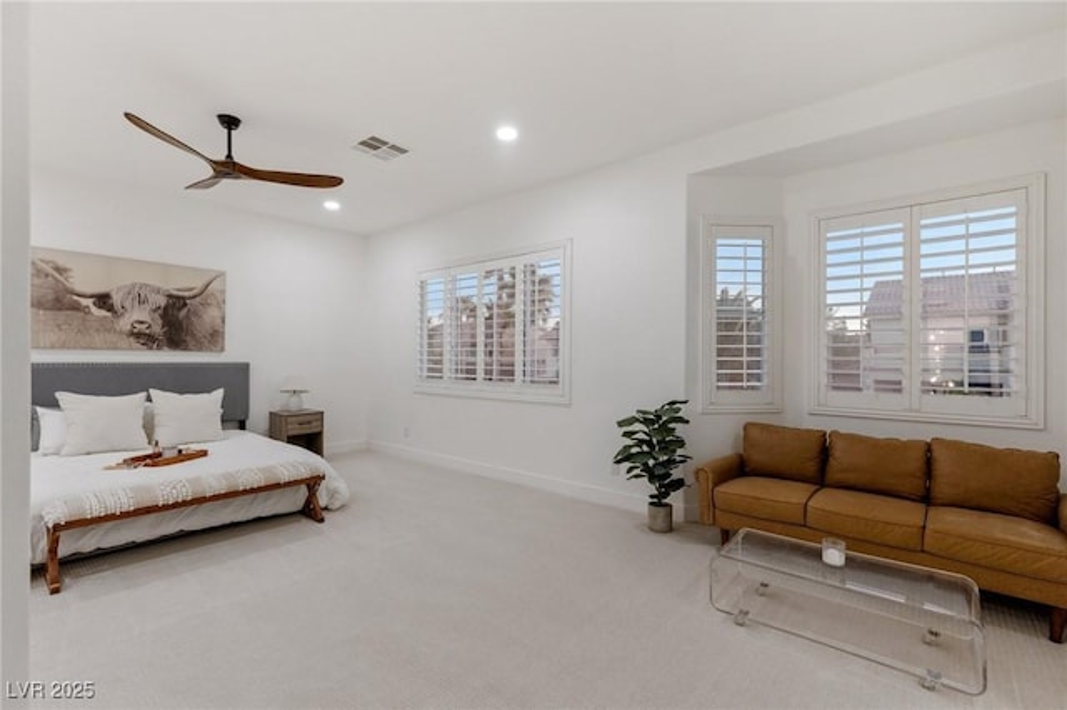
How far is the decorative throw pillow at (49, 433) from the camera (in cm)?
387.9
